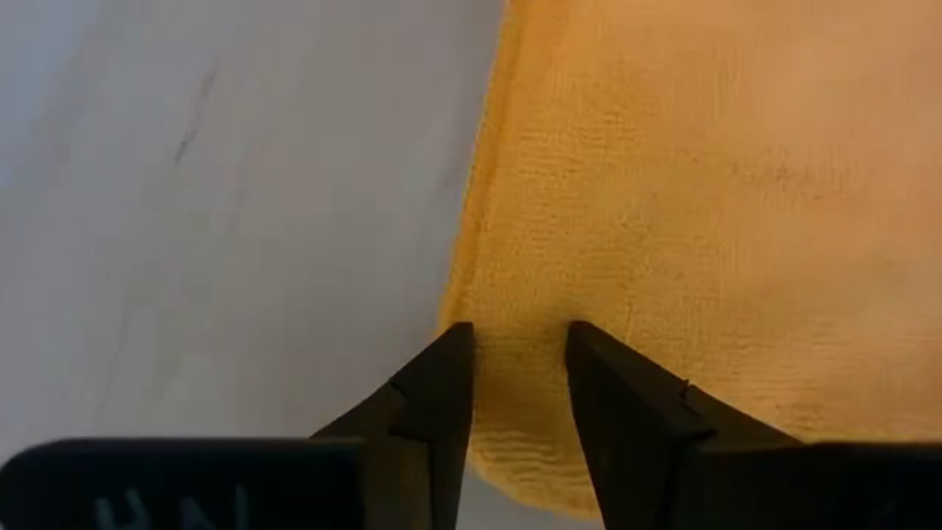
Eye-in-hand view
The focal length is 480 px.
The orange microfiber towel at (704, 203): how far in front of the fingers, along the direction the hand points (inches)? 0.5 in
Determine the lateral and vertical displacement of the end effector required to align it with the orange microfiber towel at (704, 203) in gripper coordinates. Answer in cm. 4.3 cm right, then 3.2 cm up
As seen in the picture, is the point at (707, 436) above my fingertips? no
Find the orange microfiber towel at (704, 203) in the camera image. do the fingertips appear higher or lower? lower
